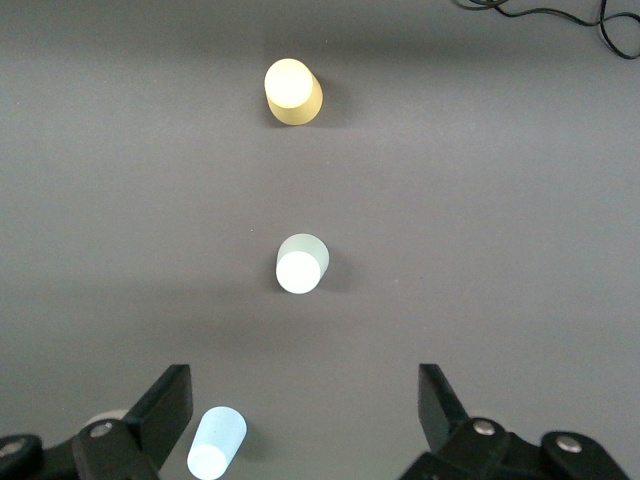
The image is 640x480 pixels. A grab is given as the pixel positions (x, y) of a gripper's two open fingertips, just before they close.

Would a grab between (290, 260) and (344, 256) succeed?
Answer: No

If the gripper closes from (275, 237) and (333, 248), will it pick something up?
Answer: No

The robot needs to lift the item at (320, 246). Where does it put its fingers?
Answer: [[273, 256], [328, 273]]

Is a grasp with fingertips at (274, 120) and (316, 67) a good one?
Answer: Yes

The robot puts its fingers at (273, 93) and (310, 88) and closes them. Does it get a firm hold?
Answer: No

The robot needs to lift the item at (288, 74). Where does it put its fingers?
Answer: [[263, 109], [322, 79]]

